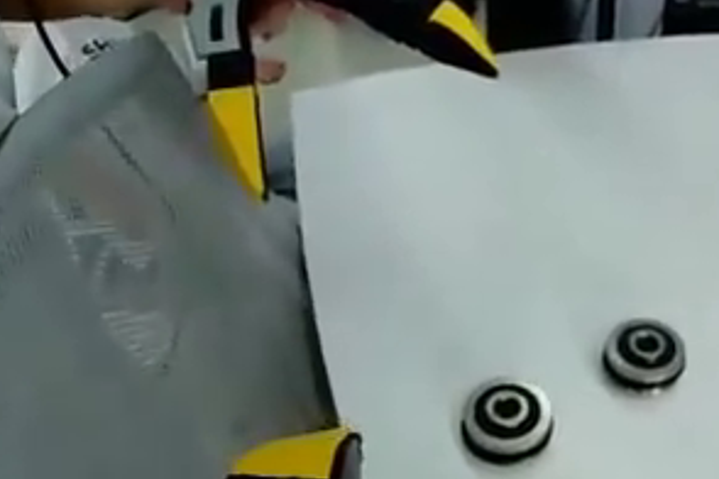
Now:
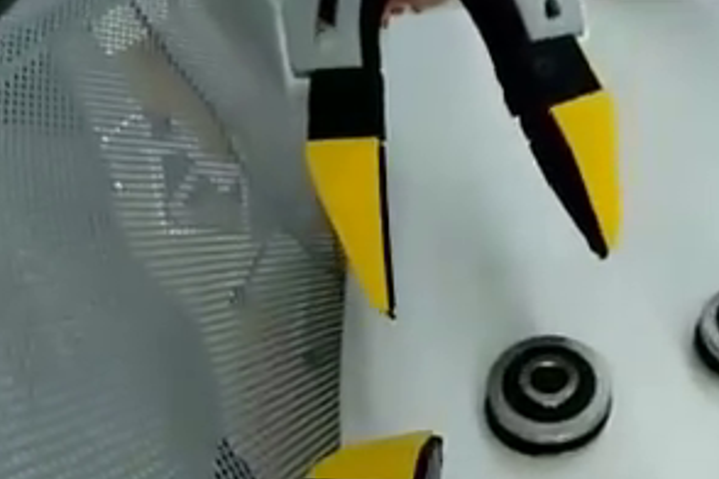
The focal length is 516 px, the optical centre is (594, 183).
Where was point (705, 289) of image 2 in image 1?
[605, 323]
